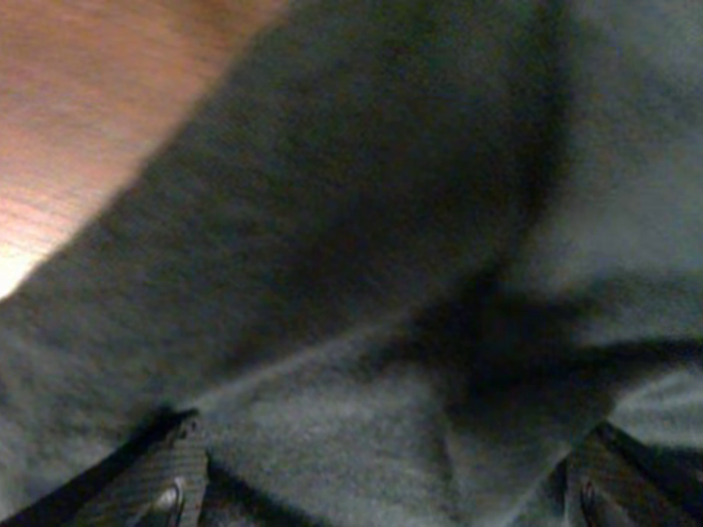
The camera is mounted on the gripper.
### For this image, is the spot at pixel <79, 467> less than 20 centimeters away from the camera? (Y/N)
Y.

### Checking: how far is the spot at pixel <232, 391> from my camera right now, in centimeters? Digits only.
9.6

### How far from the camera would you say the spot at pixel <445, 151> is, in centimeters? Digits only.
8.7

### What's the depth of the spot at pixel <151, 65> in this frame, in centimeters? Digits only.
8.2

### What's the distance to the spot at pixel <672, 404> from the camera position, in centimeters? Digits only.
9.3

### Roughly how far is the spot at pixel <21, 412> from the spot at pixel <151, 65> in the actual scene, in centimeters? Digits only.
7.1

